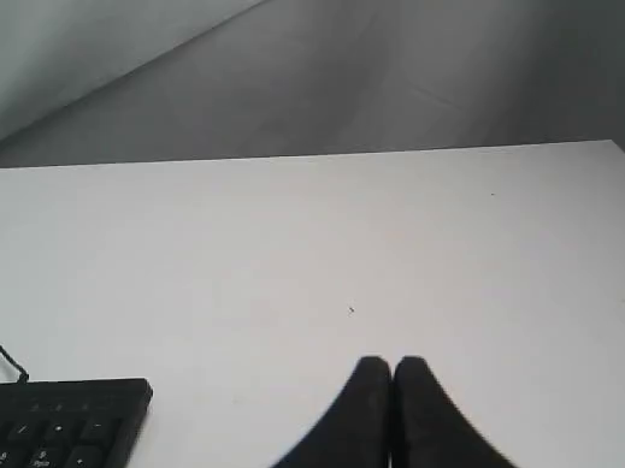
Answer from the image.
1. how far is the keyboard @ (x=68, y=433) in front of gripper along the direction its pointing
16.7 centimetres
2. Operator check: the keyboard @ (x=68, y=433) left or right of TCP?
left
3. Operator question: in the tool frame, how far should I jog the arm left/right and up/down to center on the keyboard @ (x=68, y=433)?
left: 16.7 centimetres and down: 12.2 centimetres
